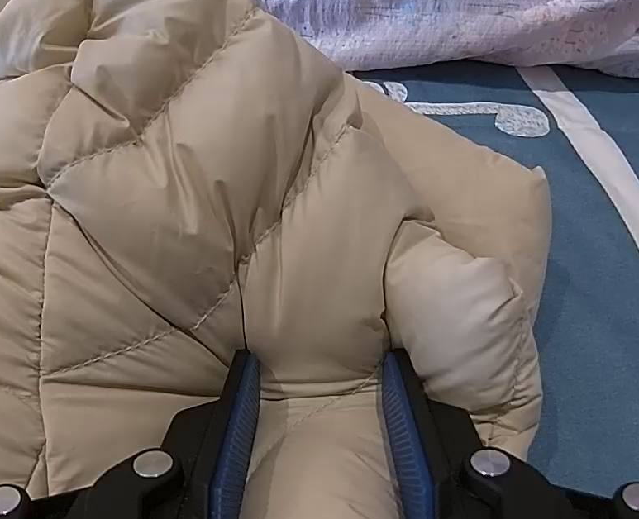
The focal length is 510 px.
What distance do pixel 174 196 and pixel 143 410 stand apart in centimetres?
4.7

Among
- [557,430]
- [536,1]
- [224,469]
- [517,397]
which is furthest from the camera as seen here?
[536,1]

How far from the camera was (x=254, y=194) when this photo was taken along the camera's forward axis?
4.34 inches

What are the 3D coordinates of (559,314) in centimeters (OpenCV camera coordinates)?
(8.5, 2.0, 16.7)

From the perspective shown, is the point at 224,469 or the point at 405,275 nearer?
the point at 224,469

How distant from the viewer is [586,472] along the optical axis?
0.417 ft

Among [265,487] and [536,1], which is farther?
[536,1]

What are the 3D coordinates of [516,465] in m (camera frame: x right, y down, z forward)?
(0.035, 0.037, 0.080)

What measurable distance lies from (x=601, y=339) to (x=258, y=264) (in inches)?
4.92

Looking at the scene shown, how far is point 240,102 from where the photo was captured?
10.9 cm

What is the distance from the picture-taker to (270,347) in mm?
114

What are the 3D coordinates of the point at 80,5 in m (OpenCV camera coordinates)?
(-0.062, -0.065, 0.109)

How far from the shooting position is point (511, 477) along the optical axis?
76 millimetres

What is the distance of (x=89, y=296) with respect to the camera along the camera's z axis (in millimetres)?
99

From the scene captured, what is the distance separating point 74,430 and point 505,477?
8.3 centimetres

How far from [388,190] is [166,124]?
0.174ft

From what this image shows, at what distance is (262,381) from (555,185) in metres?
0.167

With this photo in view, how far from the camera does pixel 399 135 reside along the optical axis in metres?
0.133

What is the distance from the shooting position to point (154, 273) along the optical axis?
0.104 meters

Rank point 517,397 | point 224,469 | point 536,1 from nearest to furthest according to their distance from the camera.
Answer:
point 224,469
point 517,397
point 536,1

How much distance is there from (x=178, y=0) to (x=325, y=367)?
0.095 meters

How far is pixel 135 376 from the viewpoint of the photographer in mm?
103

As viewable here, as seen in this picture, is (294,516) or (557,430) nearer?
(294,516)
